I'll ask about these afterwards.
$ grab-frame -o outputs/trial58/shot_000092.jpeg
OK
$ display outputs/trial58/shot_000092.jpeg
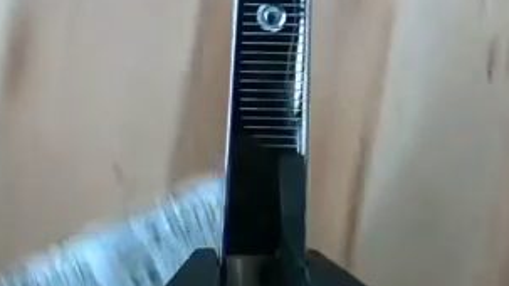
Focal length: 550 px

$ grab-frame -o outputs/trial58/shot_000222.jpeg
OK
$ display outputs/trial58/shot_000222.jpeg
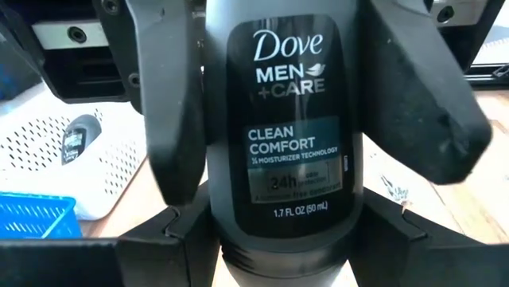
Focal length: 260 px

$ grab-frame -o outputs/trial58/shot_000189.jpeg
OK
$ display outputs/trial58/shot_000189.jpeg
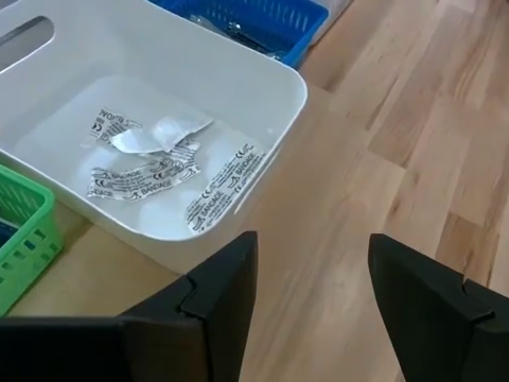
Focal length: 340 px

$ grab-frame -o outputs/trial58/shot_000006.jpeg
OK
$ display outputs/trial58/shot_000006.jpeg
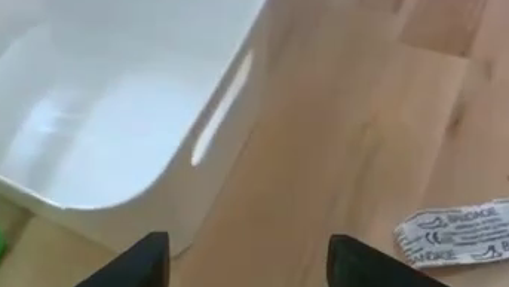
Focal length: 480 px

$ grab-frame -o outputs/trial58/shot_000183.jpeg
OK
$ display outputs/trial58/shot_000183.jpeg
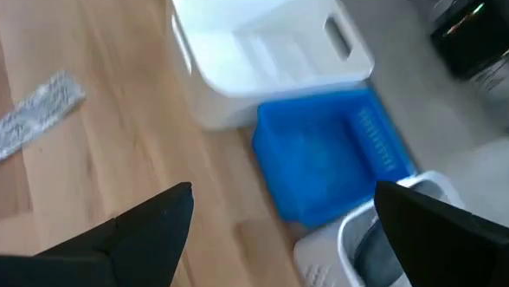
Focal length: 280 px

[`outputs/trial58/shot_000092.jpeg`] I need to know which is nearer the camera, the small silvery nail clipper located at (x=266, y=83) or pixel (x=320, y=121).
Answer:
the small silvery nail clipper located at (x=266, y=83)
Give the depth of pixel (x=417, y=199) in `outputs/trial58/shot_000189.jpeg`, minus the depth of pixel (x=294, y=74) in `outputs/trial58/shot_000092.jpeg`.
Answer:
6.9 inches
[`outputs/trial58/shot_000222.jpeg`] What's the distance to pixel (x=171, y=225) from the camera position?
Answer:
2.5 inches
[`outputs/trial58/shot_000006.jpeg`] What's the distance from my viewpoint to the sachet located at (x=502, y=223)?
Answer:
8.7 inches
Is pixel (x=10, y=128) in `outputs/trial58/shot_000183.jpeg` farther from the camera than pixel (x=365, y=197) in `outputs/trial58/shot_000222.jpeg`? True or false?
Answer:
true
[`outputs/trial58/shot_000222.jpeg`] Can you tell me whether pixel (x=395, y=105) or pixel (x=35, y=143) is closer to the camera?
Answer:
pixel (x=395, y=105)
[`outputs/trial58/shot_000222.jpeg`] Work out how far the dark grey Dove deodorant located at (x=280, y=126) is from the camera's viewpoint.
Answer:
2.4 inches
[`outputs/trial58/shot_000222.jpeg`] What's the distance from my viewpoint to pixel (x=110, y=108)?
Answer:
16.7 inches
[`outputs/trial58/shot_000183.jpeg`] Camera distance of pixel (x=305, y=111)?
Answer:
11.5 inches
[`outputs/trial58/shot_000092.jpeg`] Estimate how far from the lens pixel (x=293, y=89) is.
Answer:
3.7 inches
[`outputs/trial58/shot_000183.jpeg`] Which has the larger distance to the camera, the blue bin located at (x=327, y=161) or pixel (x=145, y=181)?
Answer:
the blue bin located at (x=327, y=161)
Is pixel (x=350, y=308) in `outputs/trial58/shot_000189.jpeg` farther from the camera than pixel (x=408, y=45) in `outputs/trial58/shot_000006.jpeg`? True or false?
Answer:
false
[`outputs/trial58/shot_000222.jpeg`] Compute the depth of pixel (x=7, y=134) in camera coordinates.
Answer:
11.9 inches
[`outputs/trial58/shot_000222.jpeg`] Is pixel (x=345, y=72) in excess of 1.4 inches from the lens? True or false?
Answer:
true
